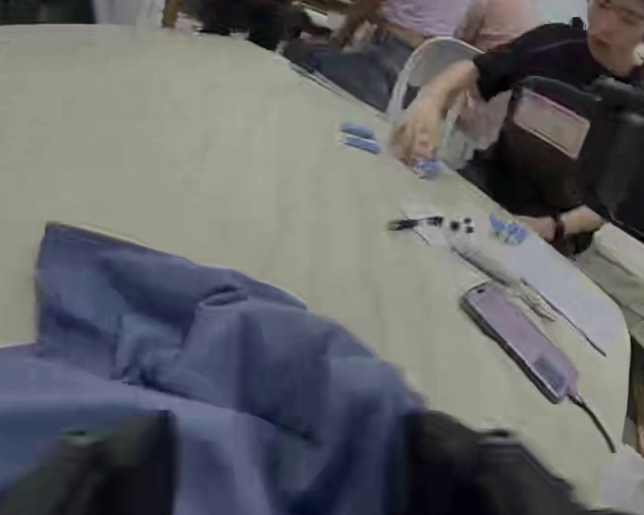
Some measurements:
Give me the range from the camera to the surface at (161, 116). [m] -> Looks like 0.548m.
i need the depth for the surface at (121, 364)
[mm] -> Its depth is about 242mm.
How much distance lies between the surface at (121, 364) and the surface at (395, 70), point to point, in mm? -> Looks like 1302mm.
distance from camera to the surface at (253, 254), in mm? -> 399mm or so.
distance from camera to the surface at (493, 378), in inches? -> About 15.9in.
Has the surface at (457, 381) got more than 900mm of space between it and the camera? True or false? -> false
